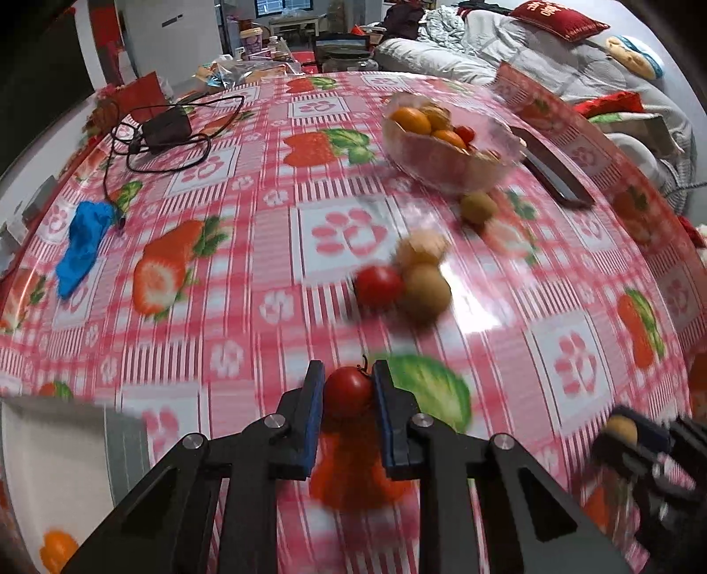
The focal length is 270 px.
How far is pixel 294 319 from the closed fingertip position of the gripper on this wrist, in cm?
3.9

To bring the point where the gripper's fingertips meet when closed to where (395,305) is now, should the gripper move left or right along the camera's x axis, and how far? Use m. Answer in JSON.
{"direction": "right", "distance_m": 0.027}

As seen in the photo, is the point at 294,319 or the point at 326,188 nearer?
the point at 294,319

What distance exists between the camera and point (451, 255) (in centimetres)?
16.3

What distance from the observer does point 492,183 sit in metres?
0.175

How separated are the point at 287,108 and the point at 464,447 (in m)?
0.388

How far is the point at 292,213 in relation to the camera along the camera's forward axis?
18.1 cm

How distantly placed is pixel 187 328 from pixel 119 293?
0.082m

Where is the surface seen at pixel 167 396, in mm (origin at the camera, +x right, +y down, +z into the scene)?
(-99, 52, 119)

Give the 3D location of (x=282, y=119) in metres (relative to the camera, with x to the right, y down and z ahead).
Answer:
(-0.078, -0.219, 0.267)

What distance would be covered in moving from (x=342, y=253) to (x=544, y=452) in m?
0.169

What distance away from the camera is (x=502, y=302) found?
0.479ft

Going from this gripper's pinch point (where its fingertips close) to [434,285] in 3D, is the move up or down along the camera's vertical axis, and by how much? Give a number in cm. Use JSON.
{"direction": "up", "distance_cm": 4.2}

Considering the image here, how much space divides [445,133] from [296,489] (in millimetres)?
259

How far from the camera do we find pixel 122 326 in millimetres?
139

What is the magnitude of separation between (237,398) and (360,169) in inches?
7.57

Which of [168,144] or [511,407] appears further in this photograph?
[168,144]

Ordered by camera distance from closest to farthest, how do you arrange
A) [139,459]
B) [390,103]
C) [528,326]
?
[139,459] → [528,326] → [390,103]

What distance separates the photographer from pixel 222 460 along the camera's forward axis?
0.204 feet

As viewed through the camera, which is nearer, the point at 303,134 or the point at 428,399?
the point at 428,399

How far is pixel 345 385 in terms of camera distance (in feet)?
0.344

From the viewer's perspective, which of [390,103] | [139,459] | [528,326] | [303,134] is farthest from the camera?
[303,134]

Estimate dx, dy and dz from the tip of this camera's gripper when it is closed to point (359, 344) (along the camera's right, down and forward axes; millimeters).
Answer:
(6, -13, 5)

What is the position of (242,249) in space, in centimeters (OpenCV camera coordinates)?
(-6.8, -3.4, 16.7)

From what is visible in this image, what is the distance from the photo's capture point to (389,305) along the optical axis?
0.449ft

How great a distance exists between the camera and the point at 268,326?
0.140 meters

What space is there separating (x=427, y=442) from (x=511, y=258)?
15.1 cm
